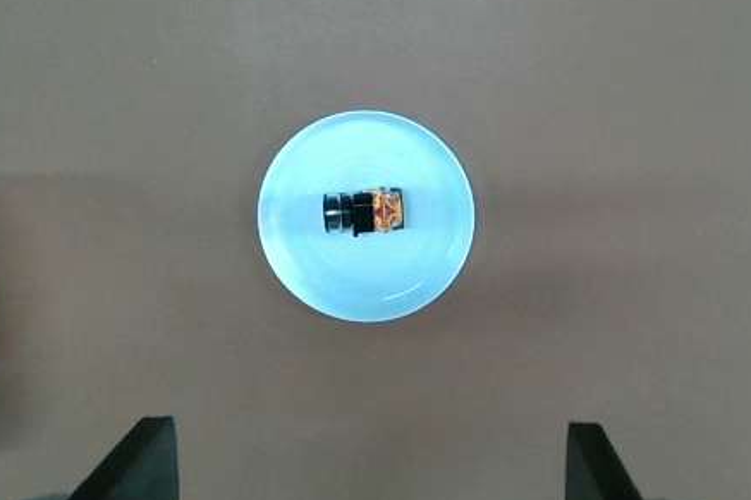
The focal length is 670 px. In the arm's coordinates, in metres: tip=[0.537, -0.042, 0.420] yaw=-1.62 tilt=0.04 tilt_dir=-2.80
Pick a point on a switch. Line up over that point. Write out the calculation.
Switch: at (366, 212)
Where the gripper would land: (397, 197)
Gap right in the image ≈ -0.027 m
Gap up in the image ≈ -0.010 m
Image right, in the arm's axes = (cos(yaw), sin(yaw)) = (cos(-1.62), sin(-1.62)) = (-0.049, -0.999)
Image up, in the arm's axes = (-sin(yaw), cos(yaw)) = (0.999, -0.049)
Move = gap right * image right + gap up * image up = -0.027 * (-0.049, -0.999) + (-0.010) * (0.999, -0.049) = (-0.009, 0.027) m
Goal = tip + move = (0.537, -0.042) + (-0.009, 0.027) = (0.528, -0.015) m
Length of the move = sqrt((-0.009)^2 + 0.027^2) = 0.028 m
Lined up already (within 0.02 m)? 0.028 >= 0.02, so no
